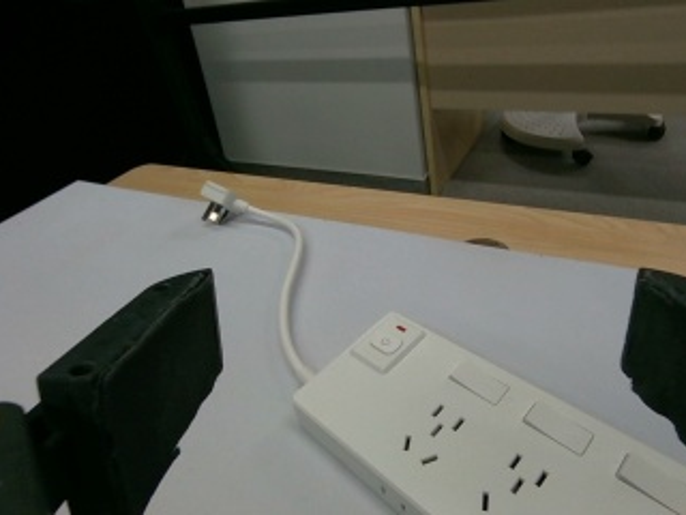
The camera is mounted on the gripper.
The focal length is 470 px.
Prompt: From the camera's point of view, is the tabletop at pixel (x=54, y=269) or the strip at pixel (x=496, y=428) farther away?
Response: the tabletop

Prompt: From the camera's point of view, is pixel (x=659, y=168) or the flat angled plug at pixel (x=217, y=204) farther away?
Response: pixel (x=659, y=168)

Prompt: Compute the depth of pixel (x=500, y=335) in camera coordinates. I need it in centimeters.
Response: 29.1 cm

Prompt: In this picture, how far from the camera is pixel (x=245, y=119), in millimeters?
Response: 1839 mm

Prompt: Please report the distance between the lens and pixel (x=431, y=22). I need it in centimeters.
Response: 131.1 cm

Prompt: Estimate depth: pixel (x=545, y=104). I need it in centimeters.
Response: 128.9 cm

